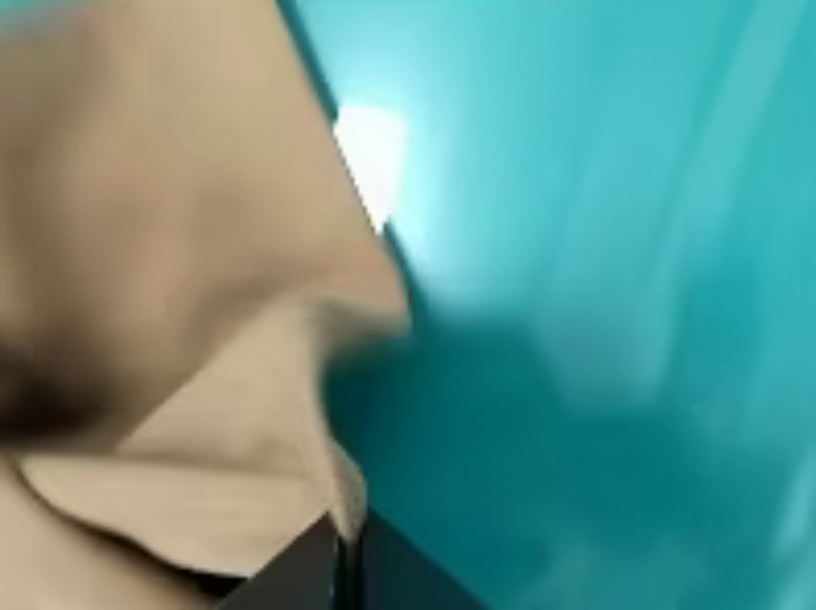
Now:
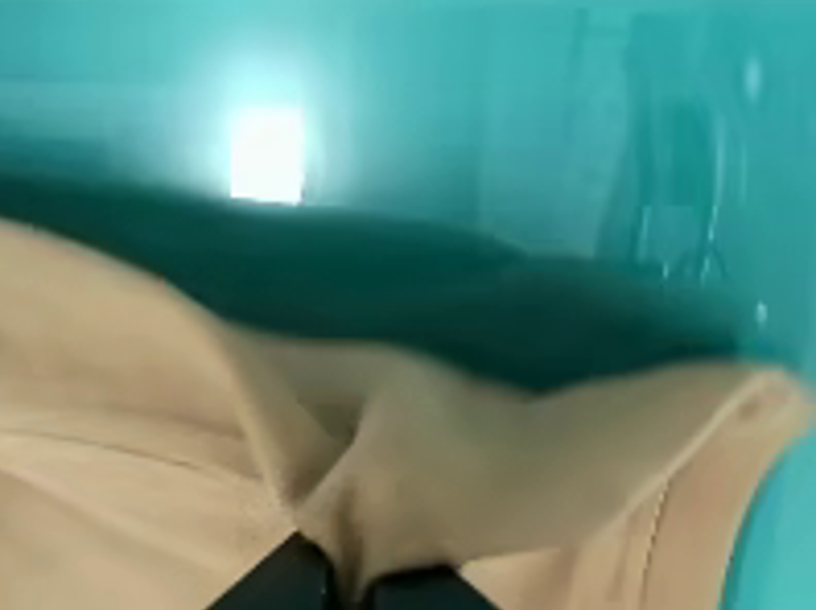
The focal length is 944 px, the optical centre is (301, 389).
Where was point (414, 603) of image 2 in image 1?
on the gripper
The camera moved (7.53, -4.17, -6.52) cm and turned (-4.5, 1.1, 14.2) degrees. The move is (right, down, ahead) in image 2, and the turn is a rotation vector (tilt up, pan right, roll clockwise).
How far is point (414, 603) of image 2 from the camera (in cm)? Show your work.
In image 1: it moves with the camera, so can't triangulate
Depth ≈ 12.7 cm
